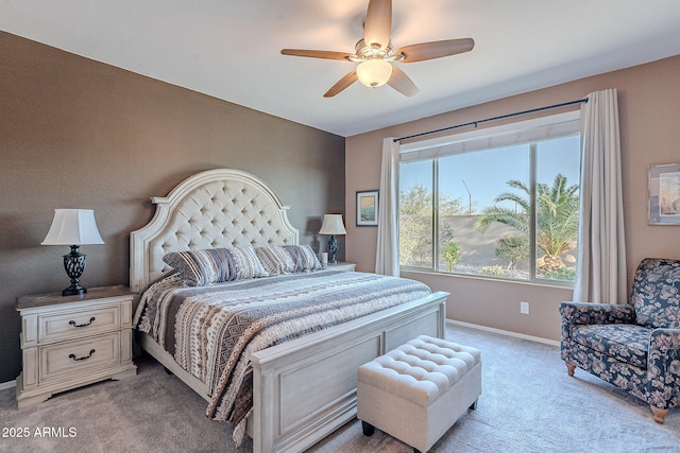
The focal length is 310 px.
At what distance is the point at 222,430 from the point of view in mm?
1917

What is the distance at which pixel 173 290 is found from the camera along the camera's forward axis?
2.53m

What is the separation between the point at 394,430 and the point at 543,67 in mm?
3247

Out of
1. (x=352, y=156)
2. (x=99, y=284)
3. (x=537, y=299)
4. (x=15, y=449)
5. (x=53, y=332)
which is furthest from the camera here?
(x=352, y=156)

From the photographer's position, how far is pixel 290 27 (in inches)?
90.4

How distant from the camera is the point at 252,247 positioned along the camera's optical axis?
3.62 meters

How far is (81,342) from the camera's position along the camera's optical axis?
93.4 inches

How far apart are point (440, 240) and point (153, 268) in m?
3.46

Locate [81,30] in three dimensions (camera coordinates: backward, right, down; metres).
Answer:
(-2.36, -1.94, -1.48)

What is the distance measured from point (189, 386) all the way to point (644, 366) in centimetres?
308

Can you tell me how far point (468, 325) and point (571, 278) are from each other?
49.5 inches

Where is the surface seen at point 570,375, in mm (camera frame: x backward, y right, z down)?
(-2621, 1921, 1242)

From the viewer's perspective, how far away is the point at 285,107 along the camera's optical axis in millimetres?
3898

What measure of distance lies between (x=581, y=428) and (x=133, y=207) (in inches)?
155

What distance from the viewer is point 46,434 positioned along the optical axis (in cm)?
188

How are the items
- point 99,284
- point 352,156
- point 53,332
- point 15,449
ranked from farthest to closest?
point 352,156 → point 99,284 → point 53,332 → point 15,449

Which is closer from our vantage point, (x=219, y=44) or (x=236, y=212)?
(x=219, y=44)

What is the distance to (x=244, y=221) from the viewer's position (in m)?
3.76

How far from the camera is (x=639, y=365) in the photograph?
6.90ft

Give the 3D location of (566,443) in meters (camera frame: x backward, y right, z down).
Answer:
(-1.81, 1.31, 1.26)

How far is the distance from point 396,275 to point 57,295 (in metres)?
3.58

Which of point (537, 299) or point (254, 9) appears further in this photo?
point (537, 299)

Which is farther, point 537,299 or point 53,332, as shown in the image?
point 537,299
